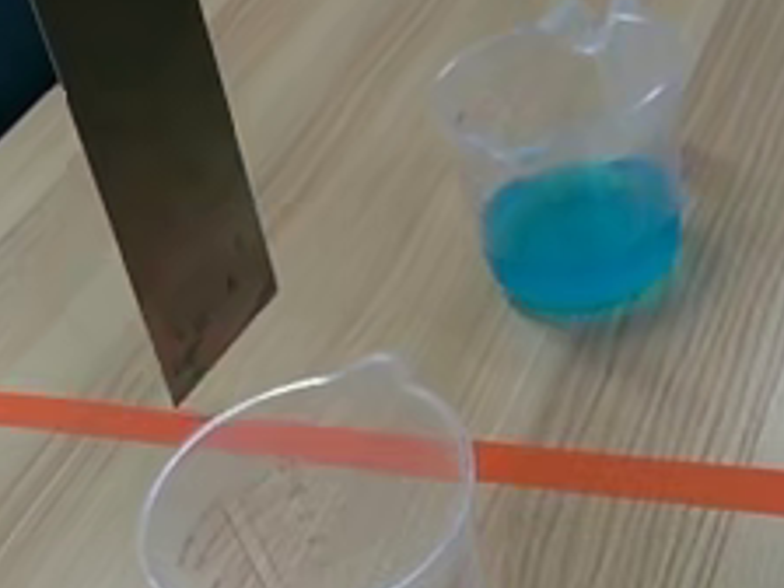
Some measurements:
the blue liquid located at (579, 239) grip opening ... 71mm.
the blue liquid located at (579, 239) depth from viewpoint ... 506mm.
